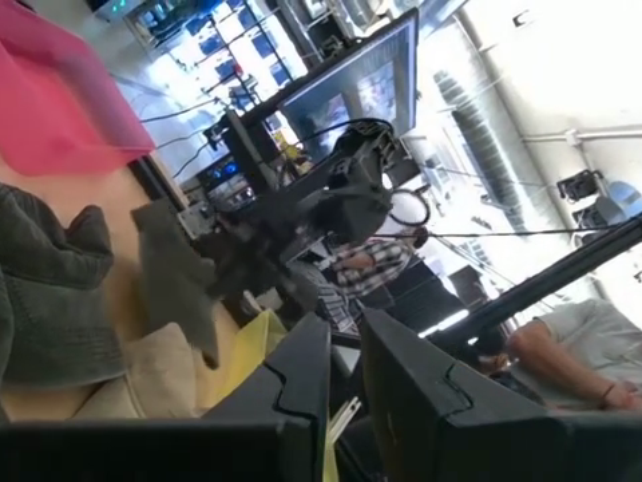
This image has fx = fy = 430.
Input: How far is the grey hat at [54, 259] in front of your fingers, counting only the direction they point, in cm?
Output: 20.3 centimeters
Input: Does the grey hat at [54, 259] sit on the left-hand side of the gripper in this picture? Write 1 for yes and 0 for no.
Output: 1
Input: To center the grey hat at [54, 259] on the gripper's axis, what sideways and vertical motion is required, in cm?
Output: 19.5 centimeters left, 6.4 centimeters down
